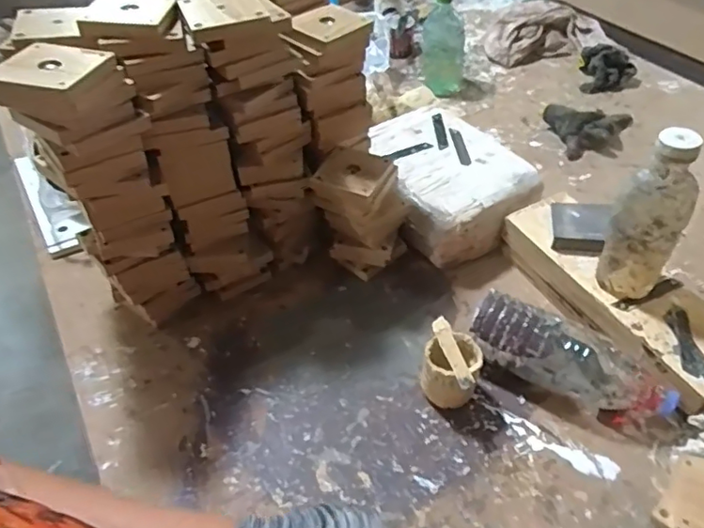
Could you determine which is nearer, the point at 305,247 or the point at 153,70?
the point at 153,70

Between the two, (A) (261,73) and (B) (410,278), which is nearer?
(A) (261,73)

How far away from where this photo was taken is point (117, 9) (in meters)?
0.565

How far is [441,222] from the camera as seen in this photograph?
0.779 metres

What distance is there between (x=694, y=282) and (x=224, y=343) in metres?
0.665

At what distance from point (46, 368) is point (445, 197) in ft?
4.706

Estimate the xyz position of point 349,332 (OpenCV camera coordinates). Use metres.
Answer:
(-0.004, 0.093, 0.762)

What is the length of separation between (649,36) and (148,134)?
2293mm

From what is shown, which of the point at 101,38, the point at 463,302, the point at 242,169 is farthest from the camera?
the point at 463,302

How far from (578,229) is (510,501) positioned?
1.165ft

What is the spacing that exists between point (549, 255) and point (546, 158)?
0.338 m

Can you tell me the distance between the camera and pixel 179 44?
22.44 inches

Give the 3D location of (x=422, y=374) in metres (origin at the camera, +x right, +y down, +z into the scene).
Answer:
(0.089, 0.140, 0.705)

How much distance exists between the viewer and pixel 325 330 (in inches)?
29.94

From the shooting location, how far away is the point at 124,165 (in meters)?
0.570

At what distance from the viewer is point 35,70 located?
1.617 ft

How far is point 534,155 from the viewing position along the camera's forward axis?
1037 mm

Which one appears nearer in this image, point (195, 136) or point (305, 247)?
point (195, 136)

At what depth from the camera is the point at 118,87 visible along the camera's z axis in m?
0.540

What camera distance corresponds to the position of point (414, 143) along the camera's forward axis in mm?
896

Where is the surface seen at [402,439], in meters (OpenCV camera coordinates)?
(0.059, 0.205, 0.651)

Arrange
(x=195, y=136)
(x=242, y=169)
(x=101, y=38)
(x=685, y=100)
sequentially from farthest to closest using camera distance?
(x=685, y=100), (x=242, y=169), (x=195, y=136), (x=101, y=38)

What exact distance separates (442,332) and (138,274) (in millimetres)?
372
